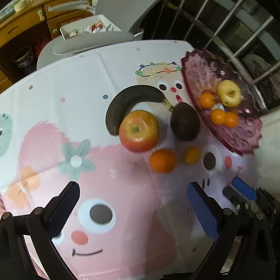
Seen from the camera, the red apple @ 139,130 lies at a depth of 0.190 metres.
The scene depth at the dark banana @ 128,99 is 0.226 metres.
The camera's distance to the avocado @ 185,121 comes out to 0.213 metres.
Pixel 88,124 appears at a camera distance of 0.228 metres.
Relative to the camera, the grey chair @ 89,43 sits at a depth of 0.256 metres.
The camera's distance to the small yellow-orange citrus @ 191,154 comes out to 0.229 metres.
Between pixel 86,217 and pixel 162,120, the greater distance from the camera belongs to pixel 162,120.
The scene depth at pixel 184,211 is 0.226 metres.
